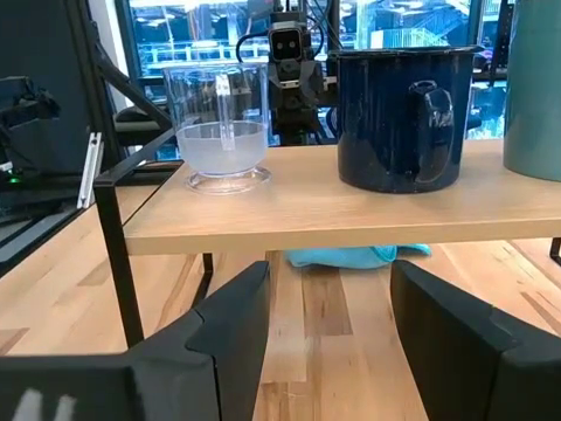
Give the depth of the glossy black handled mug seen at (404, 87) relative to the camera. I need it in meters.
0.220 m
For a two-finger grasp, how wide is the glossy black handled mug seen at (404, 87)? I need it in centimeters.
8.2 cm
